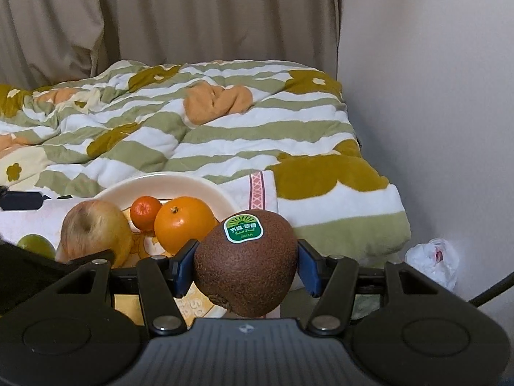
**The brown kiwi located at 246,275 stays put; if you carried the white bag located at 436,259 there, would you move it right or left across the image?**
left

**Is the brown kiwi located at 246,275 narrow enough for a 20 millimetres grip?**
no

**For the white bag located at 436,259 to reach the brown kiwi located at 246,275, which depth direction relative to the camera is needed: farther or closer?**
closer

